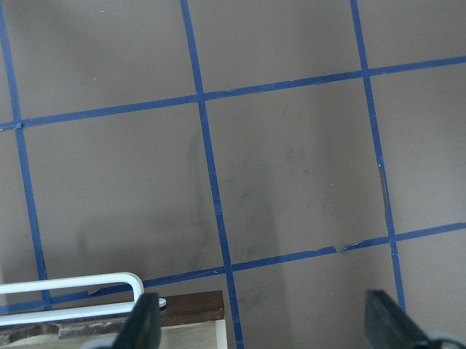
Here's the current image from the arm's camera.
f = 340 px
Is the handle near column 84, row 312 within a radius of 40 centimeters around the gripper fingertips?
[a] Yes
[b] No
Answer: a
